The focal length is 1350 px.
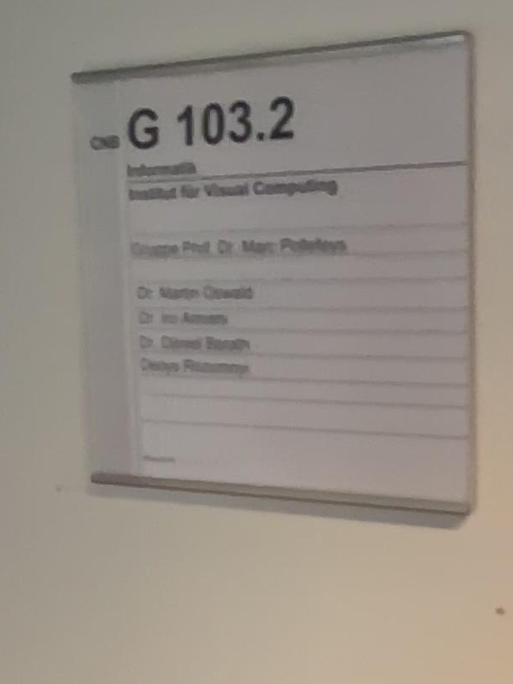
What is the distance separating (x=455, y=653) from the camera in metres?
0.63

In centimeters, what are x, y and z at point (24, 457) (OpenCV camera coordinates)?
(-13, 6, 74)

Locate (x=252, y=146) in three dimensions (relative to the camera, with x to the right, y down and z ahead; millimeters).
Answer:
(-2, -94, 655)

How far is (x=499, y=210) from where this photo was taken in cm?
60

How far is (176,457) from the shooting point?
27.3 inches

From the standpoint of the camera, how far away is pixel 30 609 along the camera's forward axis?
0.75 metres

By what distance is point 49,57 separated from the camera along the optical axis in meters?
0.71

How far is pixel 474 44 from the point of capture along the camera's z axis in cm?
60

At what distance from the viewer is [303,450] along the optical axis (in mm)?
654

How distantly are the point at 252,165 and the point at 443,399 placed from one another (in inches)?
5.8

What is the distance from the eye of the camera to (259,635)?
26.8 inches

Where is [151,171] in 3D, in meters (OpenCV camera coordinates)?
(-0.05, -0.09, 0.68)

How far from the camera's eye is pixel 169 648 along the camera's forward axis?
0.71 m
